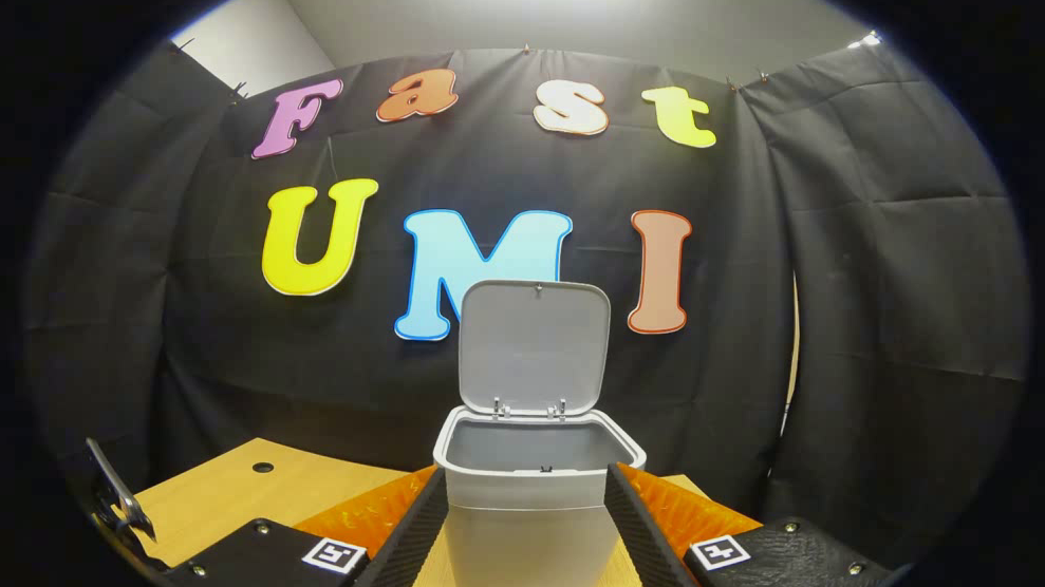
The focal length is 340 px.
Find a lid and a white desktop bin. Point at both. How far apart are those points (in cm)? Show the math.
Lid: pixel (534, 321), depth ≈ 42.4 cm
White desktop bin: pixel (528, 446), depth ≈ 44.8 cm
Gap across the image ≈ 19.8 cm
Depth gap = 44.8 − 42.4 = 2.4 cm
Straight-line distance = √(gap across the image² + depth gap²) = √(19.8² + 2.4²) = 19.9 cm
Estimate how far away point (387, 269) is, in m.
0.647
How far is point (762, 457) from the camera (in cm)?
65.0
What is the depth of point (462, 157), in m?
0.650
